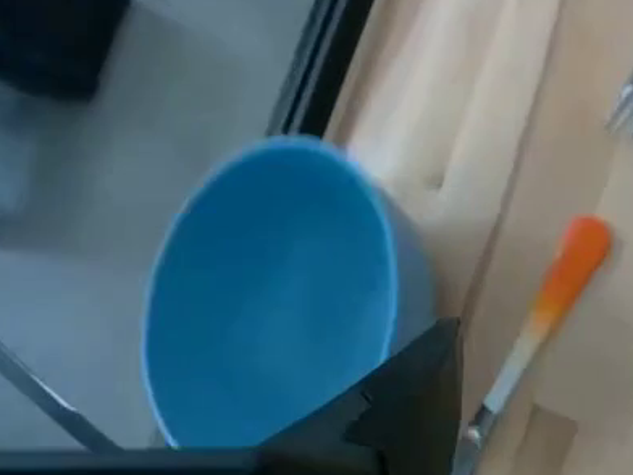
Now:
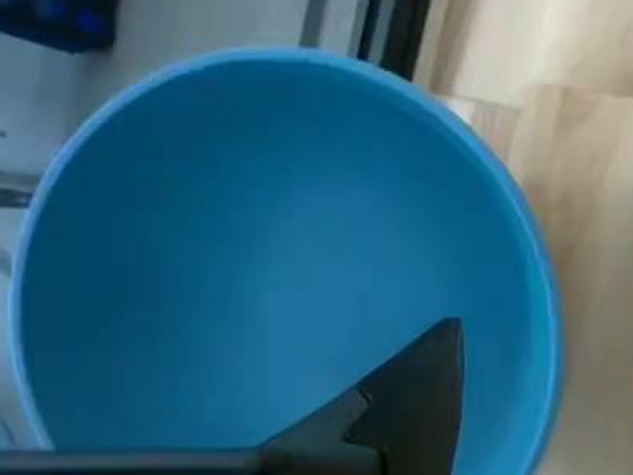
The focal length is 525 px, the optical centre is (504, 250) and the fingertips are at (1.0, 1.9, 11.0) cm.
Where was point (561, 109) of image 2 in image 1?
[398, 190]
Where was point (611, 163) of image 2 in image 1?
[418, 228]
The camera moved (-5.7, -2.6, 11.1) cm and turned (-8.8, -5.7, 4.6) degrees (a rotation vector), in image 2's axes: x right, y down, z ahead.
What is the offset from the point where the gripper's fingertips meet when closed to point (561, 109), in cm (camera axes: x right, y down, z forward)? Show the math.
Same point in image 1: (398, 190)
Lens distortion: small
Without the rotation = (398, 190) rotated by (8.8, 5.7, -4.6) degrees = (441, 115)
Shift in x = 441 - 561 = -120 px
Pixels from centre = 441 - 504 = -63 px
Depth = (focal length · move right - pixels from centre · move ahead) / shift = (525 · (-5.7) - (-63) · 11.1) / (-120) = (-2992.5 - (-699.3)) / (-120) = -2293.2 / (-120) = 19.1 cm
Right of the camera = (x - centre x) · depth / focal length = (561 - 504) · 19.1 / 525 = 2.1 cm
Down from the camera = (y - centre y) · depth / focal length = (109 - 250) · 19.1 / 525 = -5.1 cm
From the fingertips = (right, down, depth) - fingertips = (2.1, -5.1, 19.1) - (1.0, 1.9, 11.0) = (1.1, -7.0, 8.1) cm
Is that point where the fingertips would close? no
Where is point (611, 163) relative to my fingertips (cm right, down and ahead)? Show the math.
Same point in image 1: (418, 228)
Lens distortion: small
Without the rotation = (418, 228) rotated by (8.8, 5.7, -4.6) degrees = (465, 152)
Shift in x = 465 - 611 = -146 px
Pixels from centre = 465 - 504 = -39 px
Depth = (focal length · move right - pixels from centre · move ahead) / shift = (525 · (-5.7) - (-39) · 11.1) / (-146) = (-2992.5 - (-432.9)) / (-146) = -2559.6 / (-146) = 17.5 cm
Right of the camera = (x - centre x) · depth / focal length = (611 - 504) · 17.5 / 525 = 3.6 cm
Down from the camera = (y - centre y) · depth / focal length = (163 - 250) · 17.5 / 525 = -2.9 cm
From the fingertips = (right, down, depth) - fingertips = (3.6, -2.9, 17.5) - (1.0, 1.9, 11.0) = (2.6, -4.8, 6.5) cm
Is that point where the fingertips would close? no
